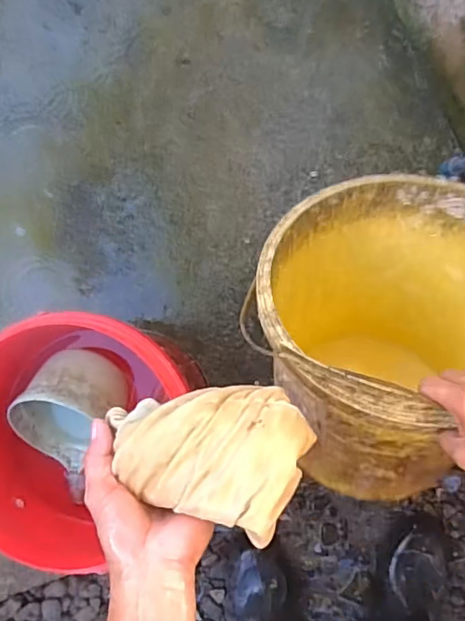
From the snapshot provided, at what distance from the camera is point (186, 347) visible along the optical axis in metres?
0.909

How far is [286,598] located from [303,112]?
81.6cm

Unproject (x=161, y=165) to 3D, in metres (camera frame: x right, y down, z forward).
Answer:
(-0.119, -0.242, 0.927)

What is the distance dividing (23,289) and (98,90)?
360 mm

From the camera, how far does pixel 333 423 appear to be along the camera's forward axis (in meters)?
0.534

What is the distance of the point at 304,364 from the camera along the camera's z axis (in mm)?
469

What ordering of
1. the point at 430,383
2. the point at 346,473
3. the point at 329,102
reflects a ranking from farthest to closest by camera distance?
the point at 329,102
the point at 346,473
the point at 430,383

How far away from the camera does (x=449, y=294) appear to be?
70.0cm

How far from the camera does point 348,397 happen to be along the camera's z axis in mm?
459

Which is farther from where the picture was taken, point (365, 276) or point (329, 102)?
point (329, 102)

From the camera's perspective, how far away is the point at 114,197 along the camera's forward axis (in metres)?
0.929

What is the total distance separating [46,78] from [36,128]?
0.087 meters

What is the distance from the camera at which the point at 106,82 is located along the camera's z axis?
3.081 feet

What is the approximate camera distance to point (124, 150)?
0.930 meters

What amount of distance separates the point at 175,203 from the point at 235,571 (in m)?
0.641

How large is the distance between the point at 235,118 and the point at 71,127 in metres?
0.280

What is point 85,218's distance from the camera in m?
0.933

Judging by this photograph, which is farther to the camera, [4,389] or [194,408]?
[4,389]

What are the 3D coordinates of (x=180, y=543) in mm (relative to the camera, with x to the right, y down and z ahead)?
(-32, 142, 328)

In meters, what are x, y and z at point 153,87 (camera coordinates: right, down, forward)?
(-0.133, -0.374, 0.937)

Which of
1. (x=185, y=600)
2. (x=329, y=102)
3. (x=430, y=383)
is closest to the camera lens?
(x=185, y=600)

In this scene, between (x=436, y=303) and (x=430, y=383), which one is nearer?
(x=430, y=383)

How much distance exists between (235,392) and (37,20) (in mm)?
883
